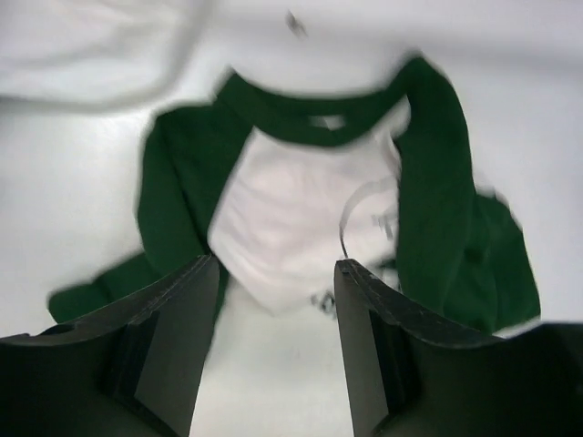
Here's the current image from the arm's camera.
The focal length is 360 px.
From where the camera sits, does the point at (398, 183) lie nearer than the point at (178, 412)? Answer yes or no.
=> No
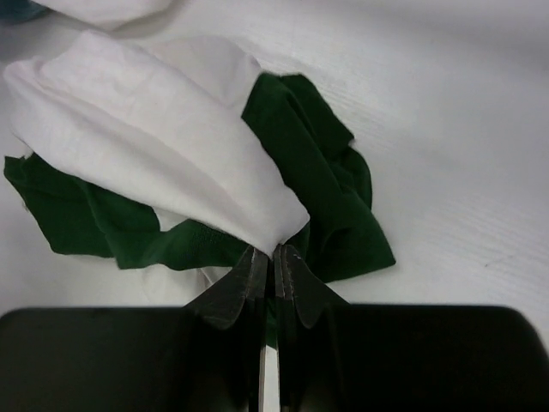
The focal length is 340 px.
From where the camera sits, does the point at (141, 27) lie nearer than the point at (425, 18)? Answer yes or no.
=> No
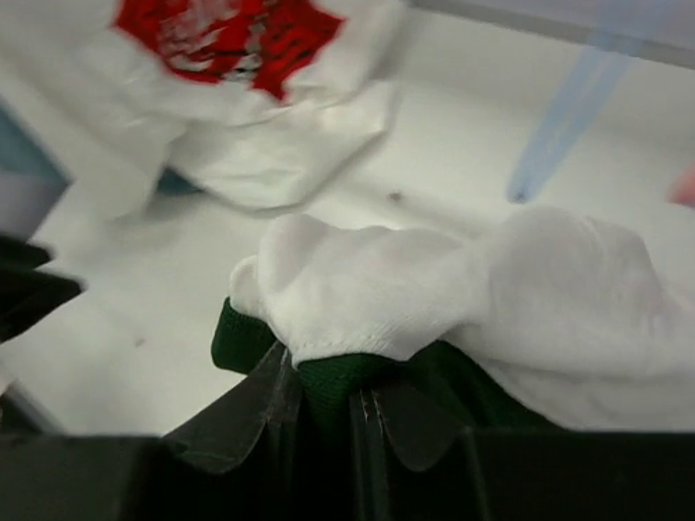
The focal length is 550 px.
From where the camera sits, does the point at (48, 127) lie nearer than the point at (7, 443)? Answer yes or no.
=> No
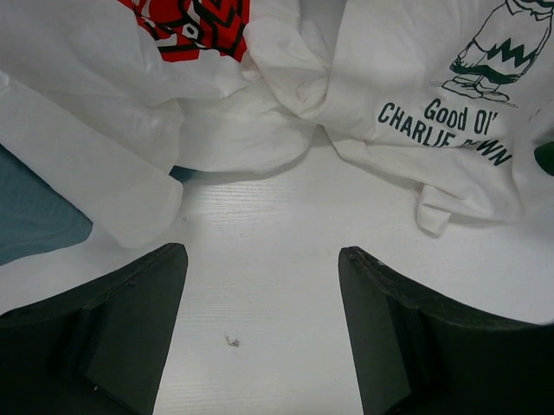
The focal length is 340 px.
From where the camera sits, does the point at (61, 240) lie nearer than the point at (95, 364)? Answer yes or no.
=> No
